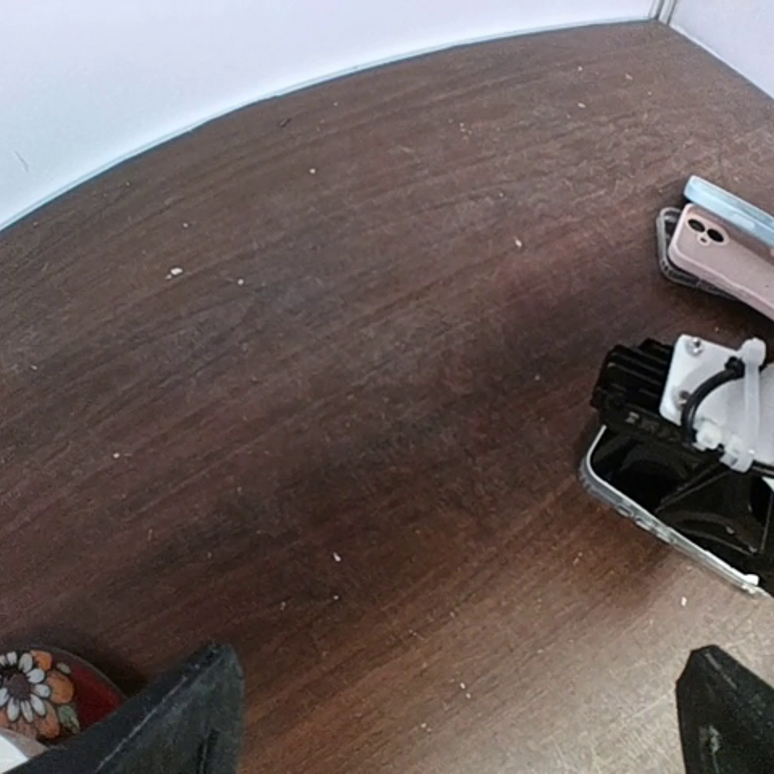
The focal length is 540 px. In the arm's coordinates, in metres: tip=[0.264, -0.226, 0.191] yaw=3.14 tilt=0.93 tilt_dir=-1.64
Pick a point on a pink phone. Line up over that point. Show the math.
Pink phone: at (723, 257)
Spot straight below the gripper: (429, 679)
Offset right in the image ≈ 0.220 m
Offset up in the image ≈ 0.286 m
Image right, in the arm's axes = (cos(yaw), sin(yaw)) = (cos(3.14), sin(3.14)) = (-1.000, 0.002)
Image up, in the arm's axes = (-sin(yaw), cos(yaw)) = (-0.002, -1.000)
Move = offset right * image right + offset up * image up = 0.220 * (-1.000, 0.002) + 0.286 * (-0.002, -1.000) = (-0.221, -0.286) m
Goal = tip + move = (0.264, -0.226) + (-0.221, -0.286) = (0.043, -0.512) m
Length of the move = sqrt((-0.221)^2 + (-0.286)^2) = 0.361 m
Lined up before moving (within 0.02 m)? 0.361 >= 0.02, so no
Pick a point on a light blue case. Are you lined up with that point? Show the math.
Light blue case: at (705, 194)
Spot straight below the gripper: (429, 679)
Offset right in the image ≈ 0.213 m
Offset up in the image ≈ 0.342 m
Image right, in the arm's axes = (cos(yaw), sin(yaw)) = (cos(3.14), sin(3.14)) = (-1.000, 0.002)
Image up, in the arm's axes = (-sin(yaw), cos(yaw)) = (-0.002, -1.000)
Move = offset right * image right + offset up * image up = 0.213 * (-1.000, 0.002) + 0.342 * (-0.002, -1.000) = (-0.214, -0.342) m
Goal = tip + move = (0.264, -0.226) + (-0.214, -0.342) = (0.050, -0.568) m
Length of the move = sqrt((-0.214)^2 + (-0.342)^2) = 0.403 m
Lined up (within 0.02 m)? 0.403 >= 0.02, so no
